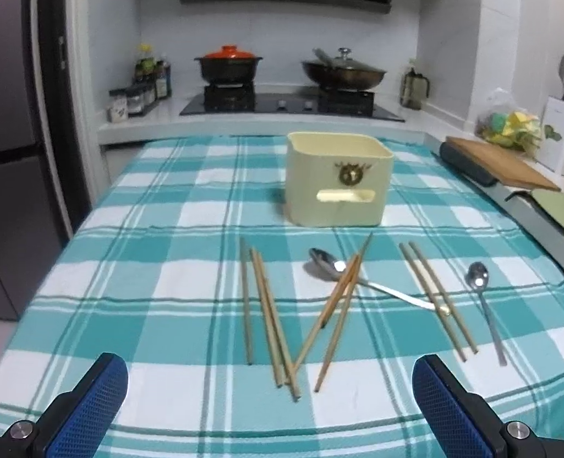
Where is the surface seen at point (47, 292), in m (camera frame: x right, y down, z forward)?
(-0.316, 0.078, 0.373)

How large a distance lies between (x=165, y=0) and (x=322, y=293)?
4.671 feet

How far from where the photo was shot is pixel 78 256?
44.9cm

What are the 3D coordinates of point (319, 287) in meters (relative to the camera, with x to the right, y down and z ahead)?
(0.047, 0.073, 0.419)

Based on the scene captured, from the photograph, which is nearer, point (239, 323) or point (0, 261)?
point (239, 323)

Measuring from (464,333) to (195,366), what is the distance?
0.31m

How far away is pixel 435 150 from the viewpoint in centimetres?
94.4

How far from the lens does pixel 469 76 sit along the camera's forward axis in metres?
1.02

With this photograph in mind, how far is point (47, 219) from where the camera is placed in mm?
949

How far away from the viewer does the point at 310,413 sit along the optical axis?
265 mm

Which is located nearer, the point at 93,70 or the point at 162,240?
the point at 162,240

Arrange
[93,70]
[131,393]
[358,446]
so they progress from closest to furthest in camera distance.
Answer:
1. [358,446]
2. [131,393]
3. [93,70]

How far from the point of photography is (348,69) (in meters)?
1.05

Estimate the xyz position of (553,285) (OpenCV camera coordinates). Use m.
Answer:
(0.460, 0.082, 0.433)

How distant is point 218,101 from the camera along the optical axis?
1.11m

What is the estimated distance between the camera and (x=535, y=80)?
872 millimetres

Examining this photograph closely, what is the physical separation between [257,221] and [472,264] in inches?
13.61

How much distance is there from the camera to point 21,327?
12.40 inches

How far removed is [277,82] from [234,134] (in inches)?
24.42

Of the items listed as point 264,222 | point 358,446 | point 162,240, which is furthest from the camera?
point 264,222

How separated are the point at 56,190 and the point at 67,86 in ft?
1.11

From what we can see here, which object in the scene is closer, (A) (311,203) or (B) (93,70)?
(A) (311,203)

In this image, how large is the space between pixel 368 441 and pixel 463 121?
1.20 metres
